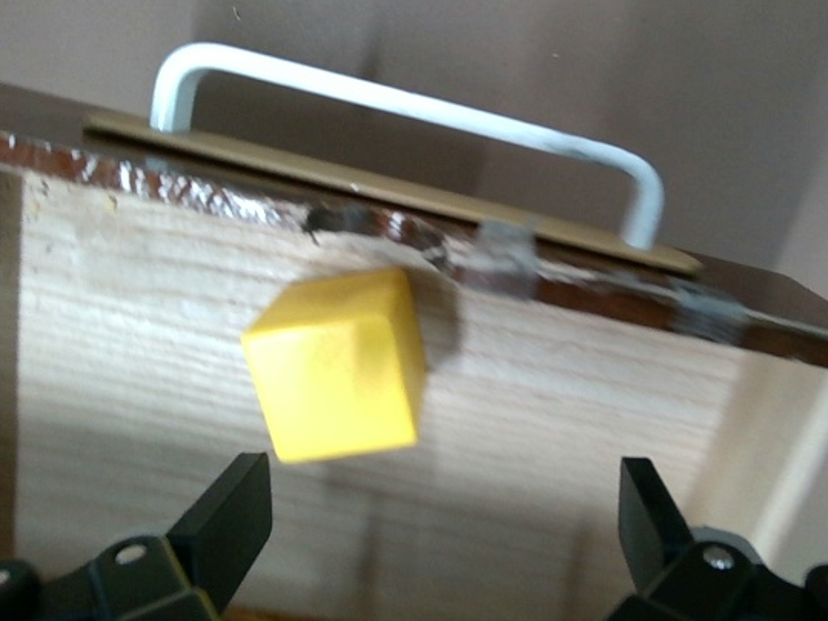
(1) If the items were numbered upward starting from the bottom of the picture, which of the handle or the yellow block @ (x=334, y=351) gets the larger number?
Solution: the handle
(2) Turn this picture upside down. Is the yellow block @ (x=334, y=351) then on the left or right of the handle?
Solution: left
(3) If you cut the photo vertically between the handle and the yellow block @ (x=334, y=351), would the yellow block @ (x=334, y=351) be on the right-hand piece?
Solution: yes
